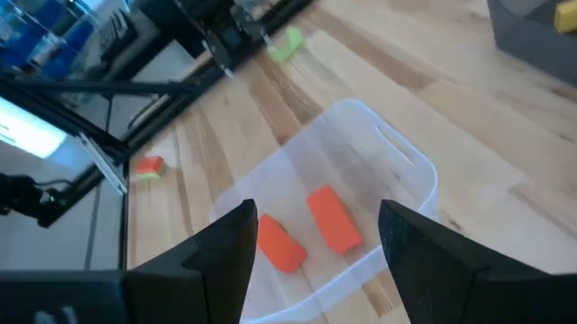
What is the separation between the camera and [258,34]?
60.4 centimetres

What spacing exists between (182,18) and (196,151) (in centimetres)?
61.7

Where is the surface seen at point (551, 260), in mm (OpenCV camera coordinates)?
(192, 71, 215)

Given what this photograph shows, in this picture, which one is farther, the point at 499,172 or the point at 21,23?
the point at 21,23

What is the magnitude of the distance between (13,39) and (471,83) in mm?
5931

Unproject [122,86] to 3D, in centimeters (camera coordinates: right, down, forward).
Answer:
(-34.3, -15.7, 58.3)

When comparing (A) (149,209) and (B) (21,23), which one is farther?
(B) (21,23)

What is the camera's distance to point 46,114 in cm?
55.4

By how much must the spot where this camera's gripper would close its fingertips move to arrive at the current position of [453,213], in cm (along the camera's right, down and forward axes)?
(13.6, 2.6, 15.6)

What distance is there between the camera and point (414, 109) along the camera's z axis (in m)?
0.344

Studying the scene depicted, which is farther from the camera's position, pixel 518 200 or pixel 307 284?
pixel 307 284

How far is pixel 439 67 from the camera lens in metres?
0.356

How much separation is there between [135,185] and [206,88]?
0.834 ft

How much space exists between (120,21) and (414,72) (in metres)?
1.144

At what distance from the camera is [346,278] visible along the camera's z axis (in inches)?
9.54

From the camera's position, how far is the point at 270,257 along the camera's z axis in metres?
0.303

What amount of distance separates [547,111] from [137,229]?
58.9 cm

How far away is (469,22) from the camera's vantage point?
0.368 metres

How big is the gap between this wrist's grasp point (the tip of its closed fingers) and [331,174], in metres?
0.251

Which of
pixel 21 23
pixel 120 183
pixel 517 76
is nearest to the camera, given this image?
pixel 517 76

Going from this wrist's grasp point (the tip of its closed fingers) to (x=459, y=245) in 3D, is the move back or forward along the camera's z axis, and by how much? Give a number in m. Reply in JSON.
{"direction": "back", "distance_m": 0.040}

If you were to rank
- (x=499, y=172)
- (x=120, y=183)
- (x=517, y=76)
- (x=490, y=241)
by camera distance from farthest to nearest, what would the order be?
1. (x=120, y=183)
2. (x=517, y=76)
3. (x=499, y=172)
4. (x=490, y=241)

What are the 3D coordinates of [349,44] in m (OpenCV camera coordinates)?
(0.092, -0.194, 0.470)

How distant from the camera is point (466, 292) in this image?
0.060 metres

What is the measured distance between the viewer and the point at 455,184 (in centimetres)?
27.7

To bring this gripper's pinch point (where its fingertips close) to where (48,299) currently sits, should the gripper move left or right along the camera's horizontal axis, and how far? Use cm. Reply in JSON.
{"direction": "left", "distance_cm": 4.1}

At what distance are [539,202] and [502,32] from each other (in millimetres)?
183
